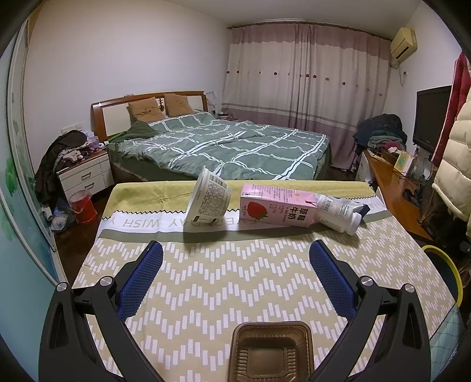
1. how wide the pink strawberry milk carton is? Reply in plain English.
Roughly 6.0 centimetres.
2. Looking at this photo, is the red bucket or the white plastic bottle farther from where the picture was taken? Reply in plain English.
Farther: the red bucket
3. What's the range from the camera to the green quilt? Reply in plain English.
The depth is 116.5 centimetres.
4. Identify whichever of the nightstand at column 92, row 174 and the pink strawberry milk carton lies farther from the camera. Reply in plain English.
That's the nightstand.
